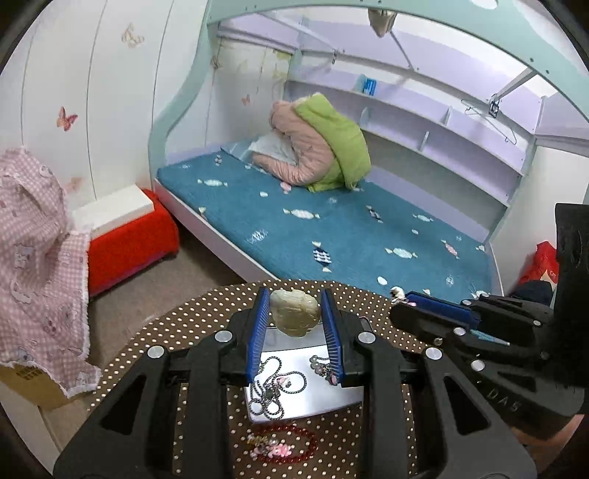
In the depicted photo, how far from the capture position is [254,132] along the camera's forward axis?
1654 mm

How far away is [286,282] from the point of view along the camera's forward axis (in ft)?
1.149

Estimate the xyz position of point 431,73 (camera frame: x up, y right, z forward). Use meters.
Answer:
(1.087, 0.909, 0.989)

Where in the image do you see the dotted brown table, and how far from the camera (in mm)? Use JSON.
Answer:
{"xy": [172, 331], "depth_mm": 238}

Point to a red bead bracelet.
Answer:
[287,445]

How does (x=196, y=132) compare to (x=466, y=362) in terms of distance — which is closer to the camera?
(x=466, y=362)

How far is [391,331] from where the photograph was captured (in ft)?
0.997

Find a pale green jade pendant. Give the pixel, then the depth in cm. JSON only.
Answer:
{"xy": [294, 311], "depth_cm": 11.8}

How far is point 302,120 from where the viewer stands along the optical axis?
1164 mm

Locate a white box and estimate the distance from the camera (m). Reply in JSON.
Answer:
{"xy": [115, 209], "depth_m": 0.857}

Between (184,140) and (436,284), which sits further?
(184,140)

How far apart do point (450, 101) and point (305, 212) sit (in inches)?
49.40

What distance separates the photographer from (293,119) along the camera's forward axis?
117.9 centimetres

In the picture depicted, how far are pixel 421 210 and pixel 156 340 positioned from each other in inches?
64.85

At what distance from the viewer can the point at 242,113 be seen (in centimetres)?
146.1

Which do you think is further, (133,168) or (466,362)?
(133,168)

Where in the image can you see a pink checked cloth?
(33,258)

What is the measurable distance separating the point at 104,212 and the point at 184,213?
1.470ft

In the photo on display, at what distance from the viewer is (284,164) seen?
126.8 centimetres

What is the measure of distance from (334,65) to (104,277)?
2.034m

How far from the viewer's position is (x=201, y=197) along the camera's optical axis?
3.311 feet

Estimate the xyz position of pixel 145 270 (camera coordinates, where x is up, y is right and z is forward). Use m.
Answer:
(-0.189, -0.853, 1.075)

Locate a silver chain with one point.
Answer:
(274, 390)
